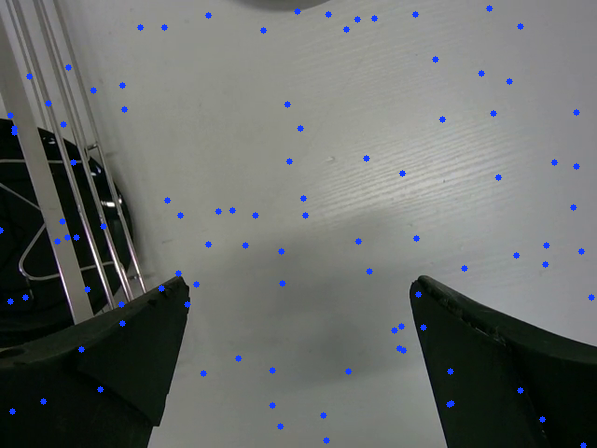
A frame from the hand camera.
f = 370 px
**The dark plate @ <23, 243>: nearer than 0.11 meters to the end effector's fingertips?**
No.

